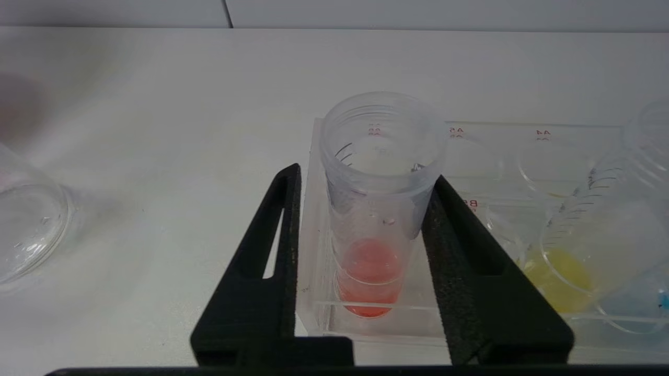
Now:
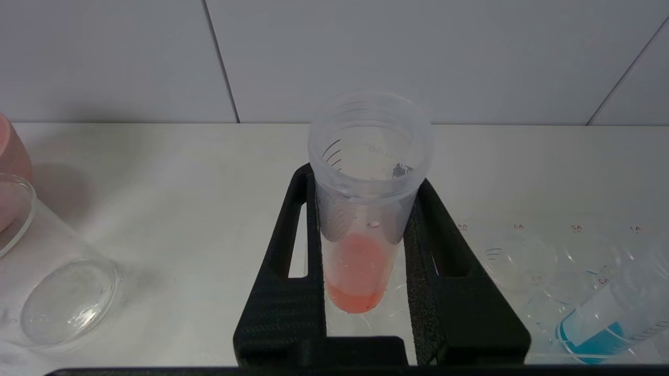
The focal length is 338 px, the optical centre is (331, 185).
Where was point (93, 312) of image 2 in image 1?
[38, 246]
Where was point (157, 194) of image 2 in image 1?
[125, 109]
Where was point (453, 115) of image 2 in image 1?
[502, 21]
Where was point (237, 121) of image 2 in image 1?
[230, 26]
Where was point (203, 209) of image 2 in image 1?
[181, 128]
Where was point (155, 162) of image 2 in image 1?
[125, 72]
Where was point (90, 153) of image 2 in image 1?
[46, 60]
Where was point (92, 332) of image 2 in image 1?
[37, 271]
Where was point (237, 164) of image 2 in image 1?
[226, 76]
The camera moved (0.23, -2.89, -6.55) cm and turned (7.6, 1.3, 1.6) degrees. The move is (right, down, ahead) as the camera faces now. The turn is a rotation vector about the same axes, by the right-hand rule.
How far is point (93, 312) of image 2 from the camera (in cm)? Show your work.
Same point in image 1: (38, 246)
Lens distortion: small
Without the rotation = (38, 246) rotated by (-7.6, -1.3, -1.6) degrees = (16, 304)
Parallax in x = 16 - 93 = -77 px
Pixels from centre = 16 - 331 = -315 px
Depth = (focal length * move right - pixels from centre * move ahead) / parallax = (338 * 0.23 - (-315) * (-6.55)) / (-77) = (77.74 - 2063.25) / (-77) = -1985.51 / (-77) = 25.8 cm
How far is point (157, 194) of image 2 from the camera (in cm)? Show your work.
Same point in image 1: (125, 109)
Lens distortion: small
Without the rotation = (125, 109) rotated by (-7.6, -1.3, -1.6) degrees = (117, 160)
Parallax in x = 117 - 157 = -40 px
Pixels from centre = 117 - 331 = -214 px
Depth = (focal length * move right - pixels from centre * move ahead) / parallax = (338 * 0.23 - (-214) * (-6.55)) / (-40) = (77.74 - 1401.7) / (-40) = -1323.96 / (-40) = 33.1 cm
